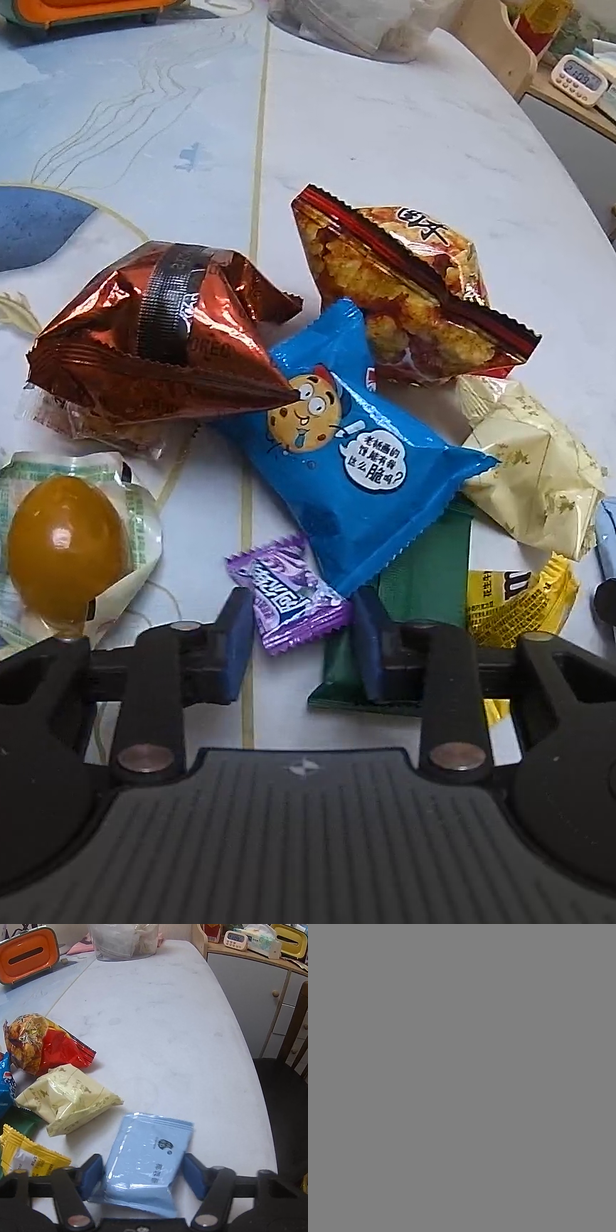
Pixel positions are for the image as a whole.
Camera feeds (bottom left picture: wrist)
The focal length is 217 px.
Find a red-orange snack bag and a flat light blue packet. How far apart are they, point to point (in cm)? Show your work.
Red-orange snack bag: pixel (41, 1044), depth: about 19.3 cm
Flat light blue packet: pixel (148, 1157), depth: about 15.1 cm
Gap across the image: about 14.5 cm
Depth gap = 19.3 - 15.1 = 4.2 cm
Straight-line distance = sqrt(gap across the image^2 + depth gap^2) = sqrt(14.5^2 + 4.2^2) = 15.1 cm
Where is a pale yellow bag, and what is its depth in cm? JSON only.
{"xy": [69, 1096], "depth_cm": 16.2}
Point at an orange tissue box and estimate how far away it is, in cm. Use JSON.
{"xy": [24, 957], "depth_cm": 40.5}
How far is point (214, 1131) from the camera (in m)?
0.181
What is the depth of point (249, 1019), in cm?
66.0
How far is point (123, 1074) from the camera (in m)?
0.225
